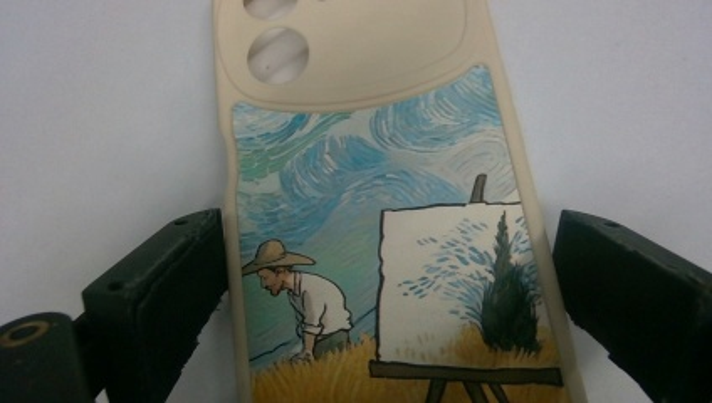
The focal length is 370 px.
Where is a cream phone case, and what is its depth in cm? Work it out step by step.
Location: (398, 308)
Endpoints: (226, 211), (533, 192)
Size in the image = √((533 − 226)² + (211 − 192)²) = 308 px
Physical size ≈ 7.2 cm
Distance from the camera = focal length × physical size / size in the image = 370 × 7.2 / 308 = 8.6 cm
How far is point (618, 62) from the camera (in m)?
0.110
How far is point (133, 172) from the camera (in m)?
0.118
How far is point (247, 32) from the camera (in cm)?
11.2
